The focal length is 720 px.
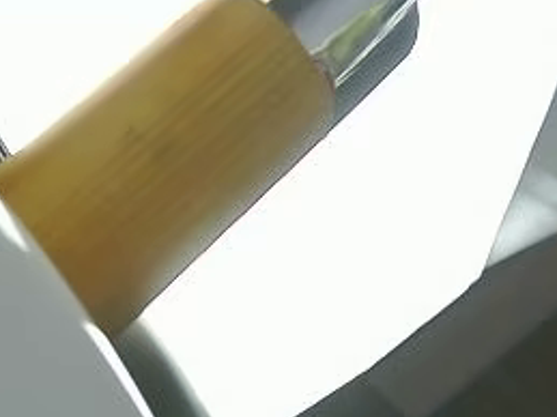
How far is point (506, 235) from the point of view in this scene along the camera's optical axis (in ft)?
2.48

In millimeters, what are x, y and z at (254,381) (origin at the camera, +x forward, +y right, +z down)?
(624, -21, 152)

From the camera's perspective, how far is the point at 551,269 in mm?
2177

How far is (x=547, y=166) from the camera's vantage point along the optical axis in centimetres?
69.2

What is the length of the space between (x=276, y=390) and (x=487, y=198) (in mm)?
254

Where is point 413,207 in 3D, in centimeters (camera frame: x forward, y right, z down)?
(59.5, 10.3, 0.2)

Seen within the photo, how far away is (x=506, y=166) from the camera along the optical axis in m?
0.65

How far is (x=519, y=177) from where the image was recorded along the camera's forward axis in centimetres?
68.7

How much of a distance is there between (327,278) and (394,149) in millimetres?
123

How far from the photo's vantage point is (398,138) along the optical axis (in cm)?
51.2

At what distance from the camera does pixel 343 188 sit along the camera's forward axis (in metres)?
0.51

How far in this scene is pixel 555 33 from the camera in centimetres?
55.0

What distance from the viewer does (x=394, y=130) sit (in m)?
0.50

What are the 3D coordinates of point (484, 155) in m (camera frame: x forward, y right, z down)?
(0.614, 0.160, -0.038)
